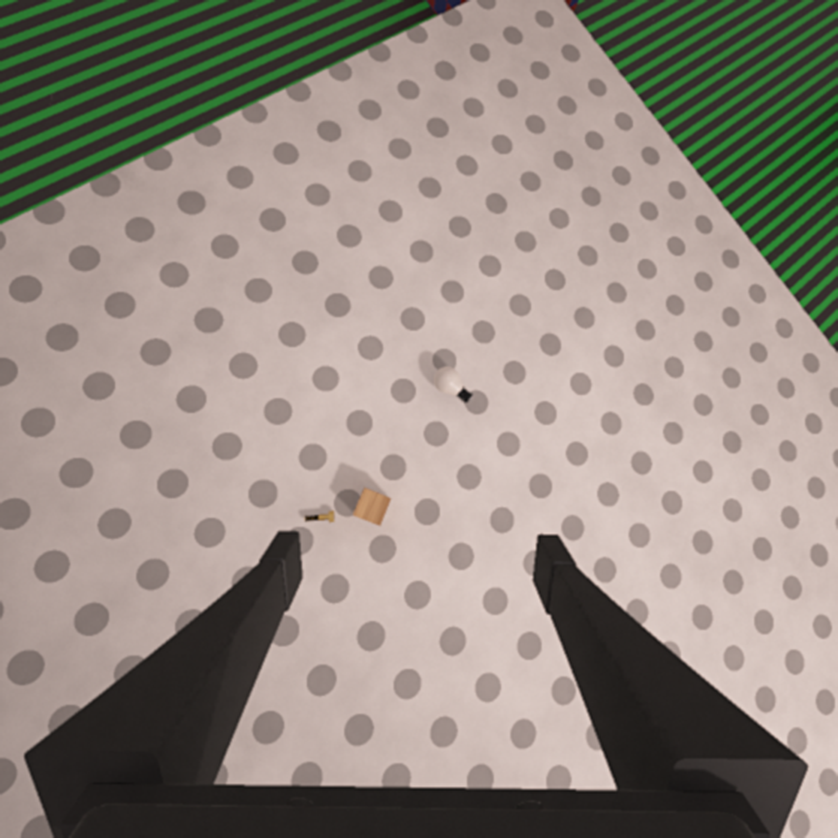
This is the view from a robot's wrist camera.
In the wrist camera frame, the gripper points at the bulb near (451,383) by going up.
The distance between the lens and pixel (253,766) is 12.8 in.
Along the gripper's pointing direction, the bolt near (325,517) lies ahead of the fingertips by 8.0 in.
